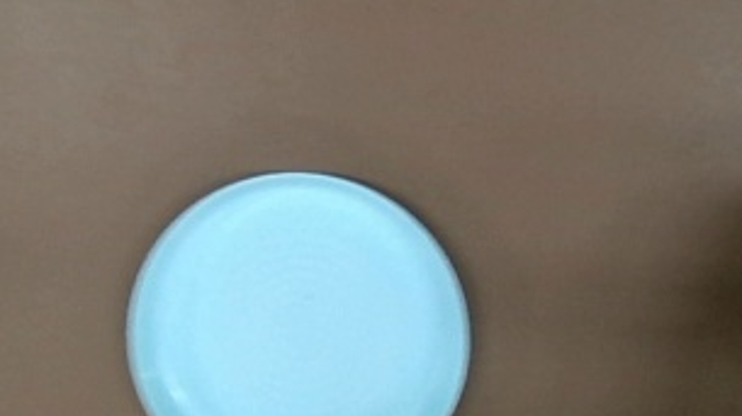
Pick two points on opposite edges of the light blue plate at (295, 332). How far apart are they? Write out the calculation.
Physical size ~ 18.8 cm
Opposite edges: (130, 338), (468, 338)
Apparent size = 468 - 130 = 338 px
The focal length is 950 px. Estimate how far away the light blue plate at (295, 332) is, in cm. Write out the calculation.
Depth = focal length * physical size / apparent size = 950 * 18.8 / 338 = 52.8 cm
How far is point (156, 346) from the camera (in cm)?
53.3
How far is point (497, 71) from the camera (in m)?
0.519
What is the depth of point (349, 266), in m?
0.528
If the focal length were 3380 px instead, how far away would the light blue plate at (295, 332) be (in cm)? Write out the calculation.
Depth = focal length * physical size / apparent size = 3380 * 18.8 / 338 = 188.0 cm
